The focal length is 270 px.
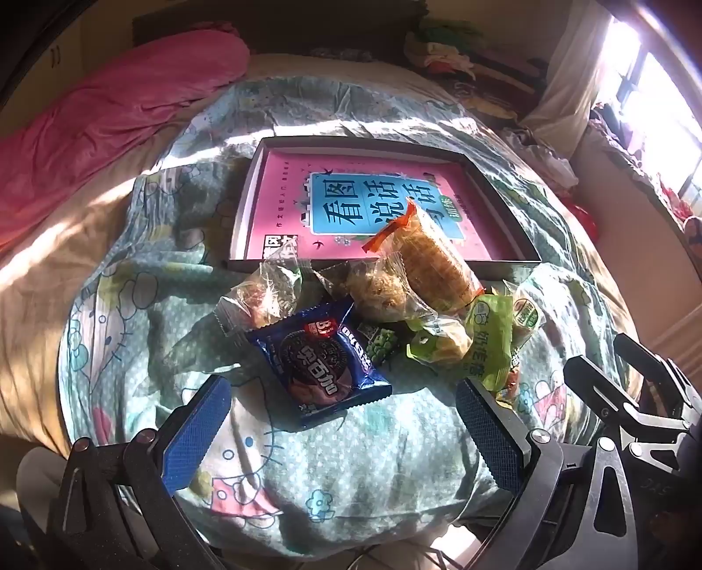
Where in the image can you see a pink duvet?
[110,114]

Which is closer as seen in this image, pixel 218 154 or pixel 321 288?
pixel 321 288

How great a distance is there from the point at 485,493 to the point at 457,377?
0.107 metres

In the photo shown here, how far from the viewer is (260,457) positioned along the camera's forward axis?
0.148 m

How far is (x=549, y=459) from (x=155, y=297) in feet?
0.847

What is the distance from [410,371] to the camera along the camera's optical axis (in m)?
0.193

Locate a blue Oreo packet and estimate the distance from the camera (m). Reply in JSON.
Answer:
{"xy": [323, 366], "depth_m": 0.155}

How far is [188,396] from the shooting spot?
0.504 feet

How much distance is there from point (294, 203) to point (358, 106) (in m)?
0.389

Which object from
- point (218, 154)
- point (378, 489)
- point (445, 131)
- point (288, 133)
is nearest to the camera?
point (378, 489)

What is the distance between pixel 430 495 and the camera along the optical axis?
155 millimetres

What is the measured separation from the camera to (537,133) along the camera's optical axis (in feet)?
3.619

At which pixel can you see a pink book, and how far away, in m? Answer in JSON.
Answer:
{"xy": [281, 197], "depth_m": 0.272}

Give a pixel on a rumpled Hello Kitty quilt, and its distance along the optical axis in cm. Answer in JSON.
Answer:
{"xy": [307, 474], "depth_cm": 15.0}

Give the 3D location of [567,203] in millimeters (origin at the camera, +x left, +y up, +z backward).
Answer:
(-1212, 531, -1034)

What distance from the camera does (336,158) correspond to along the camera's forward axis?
0.330 metres

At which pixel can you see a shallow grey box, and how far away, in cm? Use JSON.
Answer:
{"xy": [246, 206], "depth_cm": 23.7}

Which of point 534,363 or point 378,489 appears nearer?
point 378,489

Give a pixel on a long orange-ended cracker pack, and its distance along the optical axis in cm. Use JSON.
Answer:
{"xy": [432, 259], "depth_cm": 17.8}

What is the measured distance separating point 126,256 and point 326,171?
253mm

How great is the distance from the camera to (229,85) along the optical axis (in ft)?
1.955

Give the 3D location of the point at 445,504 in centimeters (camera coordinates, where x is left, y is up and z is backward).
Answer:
(-7.7, -15.7, -15.5)

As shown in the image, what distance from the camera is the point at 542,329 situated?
0.732ft
